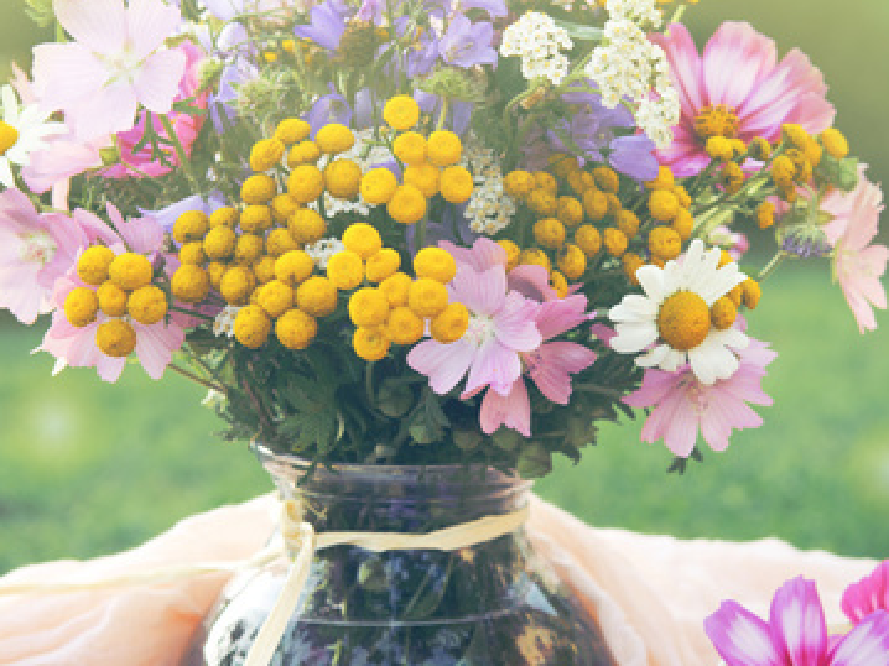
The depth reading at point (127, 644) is 830 mm.
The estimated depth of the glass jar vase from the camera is 755 mm.
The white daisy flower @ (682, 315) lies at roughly 706 mm from the camera.
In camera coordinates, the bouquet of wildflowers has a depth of 682 mm.
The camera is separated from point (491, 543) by 784 mm.
